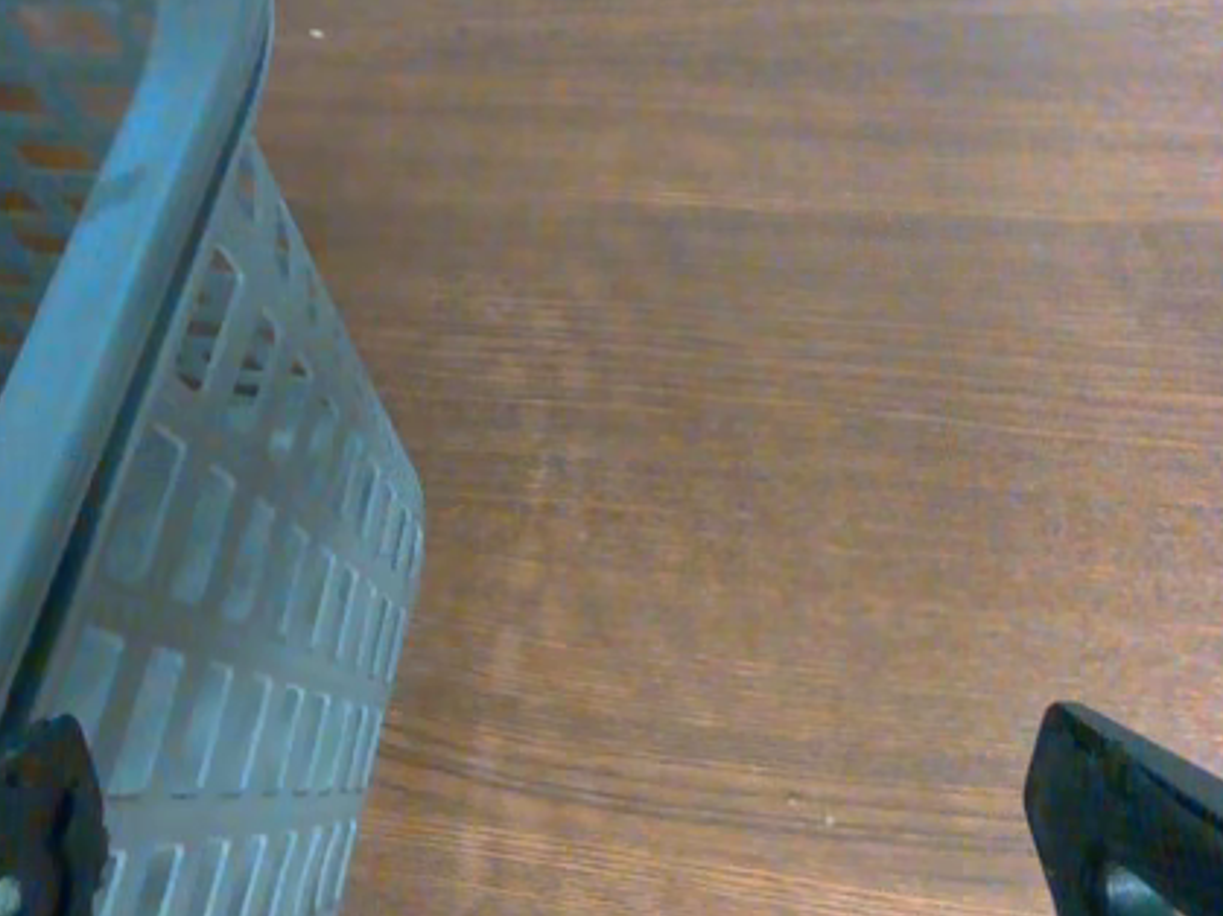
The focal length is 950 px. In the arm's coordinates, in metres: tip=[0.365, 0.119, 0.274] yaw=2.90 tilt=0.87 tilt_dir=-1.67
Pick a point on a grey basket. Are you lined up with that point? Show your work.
Grey basket: pixel (24, 479)
Going straight down, the gripper lands at: (691, 817)
Offset right in the image: about -0.069 m
Offset up in the image: about 0.033 m
Image right, in the arm's axes = (cos(yaw), sin(yaw)) = (cos(2.90), sin(2.90)) = (-0.971, 0.239)
Image up, in the arm's axes = (-sin(yaw), cos(yaw)) = (-0.239, -0.971)
Move = offset right * image right + offset up * image up = -0.069 * (-0.971, 0.239) + 0.033 * (-0.239, -0.971) = (0.059, -0.049) m
New position = tip + move = (0.365, 0.119) + (0.059, -0.049) = (0.424, 0.070) m
Length of the move = sqrt(0.059^2 + (-0.049)^2) = 0.077 m
Lined up (within 0.02 m)? 0.077 >= 0.02, so no
